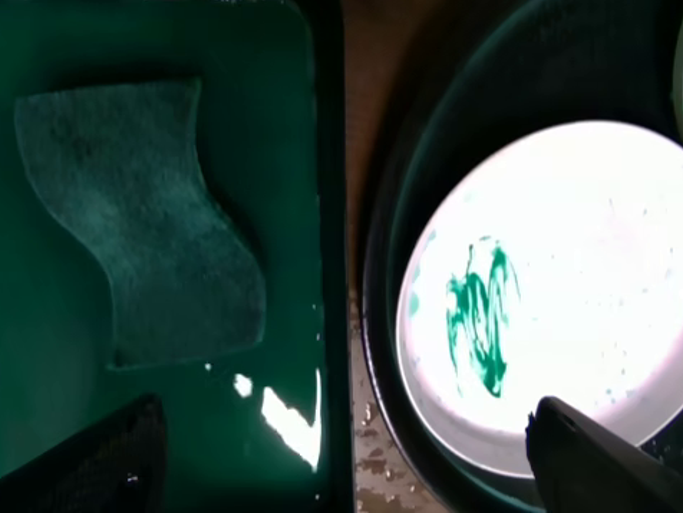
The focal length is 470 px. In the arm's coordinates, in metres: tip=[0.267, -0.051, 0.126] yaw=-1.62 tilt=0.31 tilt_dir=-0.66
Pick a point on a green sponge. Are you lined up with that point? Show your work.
Green sponge: pixel (105, 137)
Going straight down, the gripper lands at: (296, 267)
Error right in the picture ≈ -0.074 m
Error up in the picture ≈ 0.059 m
Picture right, in the arm's axes = (cos(yaw), sin(yaw)) = (cos(-1.62), sin(-1.62)) = (-0.049, -0.999)
Picture up, in the arm's axes = (-sin(yaw), cos(yaw)) = (0.999, -0.049)
Move = error right * picture right + error up * picture up = -0.074 * (-0.049, -0.999) + 0.059 * (0.999, -0.049) = (0.063, 0.071) m
Goal = tip + move = (0.267, -0.051) + (0.063, 0.071) = (0.330, 0.020) m
Length of the move = sqrt(0.063^2 + 0.071^2) = 0.095 m
Lined up (within 0.02 m)? 0.095 >= 0.02, so no
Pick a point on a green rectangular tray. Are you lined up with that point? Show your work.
Green rectangular tray: pixel (3, 285)
Going straight down, the gripper lands at: (296, 267)
Error right in the picture ≈ -0.132 m
Error up in the picture ≈ -0.005 m
Picture right, in the arm's axes = (cos(yaw), sin(yaw)) = (cos(-1.62), sin(-1.62)) = (-0.049, -0.999)
Picture up, in the arm's axes = (-sin(yaw), cos(yaw)) = (0.999, -0.049)
Move = error right * picture right + error up * picture up = -0.132 * (-0.049, -0.999) + (-0.005) * (0.999, -0.049) = (0.001, 0.132) m
Goal = tip + move = (0.267, -0.051) + (0.001, 0.132) = (0.268, 0.081) m
Length of the move = sqrt(0.001^2 + 0.132^2) = 0.132 m
Lined up (within 0.02 m)? 0.132 >= 0.02, so no
